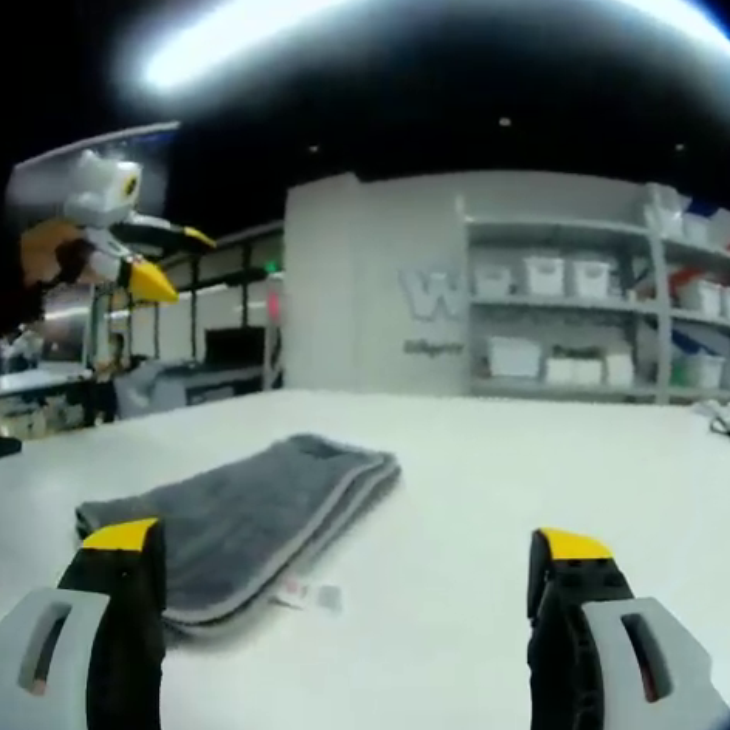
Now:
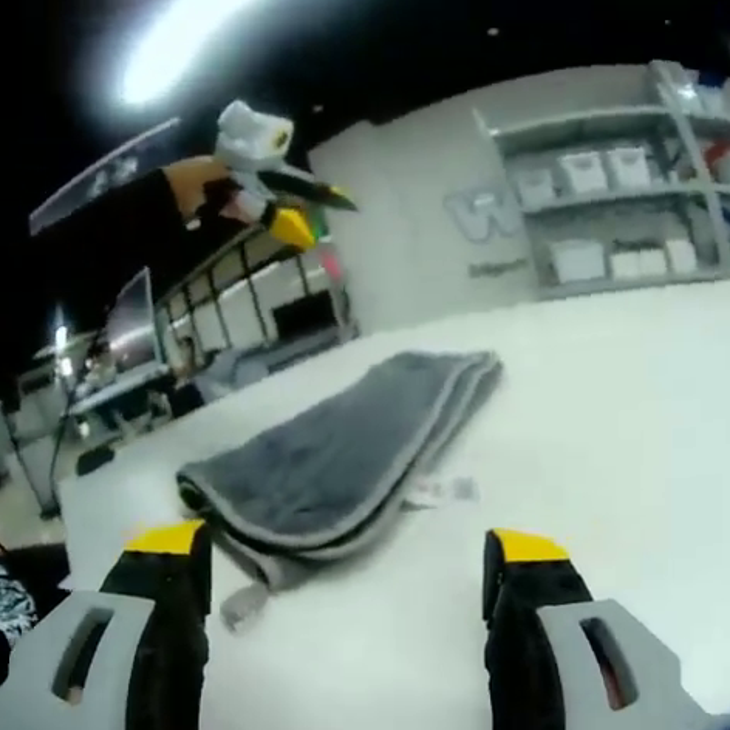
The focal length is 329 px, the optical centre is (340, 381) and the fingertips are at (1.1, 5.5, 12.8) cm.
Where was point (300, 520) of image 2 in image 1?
[177, 597]
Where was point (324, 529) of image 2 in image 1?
[197, 610]
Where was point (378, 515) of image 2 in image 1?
[247, 607]
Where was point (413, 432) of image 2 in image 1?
[299, 532]
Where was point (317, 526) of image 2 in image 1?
[192, 606]
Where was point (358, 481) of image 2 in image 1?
[233, 572]
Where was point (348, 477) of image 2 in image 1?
[226, 564]
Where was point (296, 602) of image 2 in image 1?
[173, 665]
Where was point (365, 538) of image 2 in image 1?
[235, 625]
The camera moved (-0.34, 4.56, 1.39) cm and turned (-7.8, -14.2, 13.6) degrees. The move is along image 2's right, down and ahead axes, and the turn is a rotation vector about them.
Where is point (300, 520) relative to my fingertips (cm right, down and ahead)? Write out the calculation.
Match in image 1: (177, 597)
Lens distortion: too large to triangulate
Depth by eye ≈ 16.0 cm
Right of the camera ≈ -2.1 cm
Down from the camera ≈ 7.3 cm
Offset = (right, down, depth) − fingertips = (-2.1, 7.3, 16.0) − (1.1, 5.5, 12.8) = (-3.2, 1.8, 3.2) cm
If I closed now, would that point be between the fingertips? no
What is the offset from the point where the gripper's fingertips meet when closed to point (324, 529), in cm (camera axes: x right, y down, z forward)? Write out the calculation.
Match in image 1: (197, 610)
Lens distortion: too large to triangulate
Depth by eye ≈ 15.2 cm
Right of the camera ≈ -0.8 cm
Down from the camera ≈ 7.4 cm
Offset = (right, down, depth) − fingertips = (-0.8, 7.4, 15.2) − (1.1, 5.5, 12.8) = (-1.9, 1.9, 2.4) cm
If I closed now, would that point be between the fingertips? no
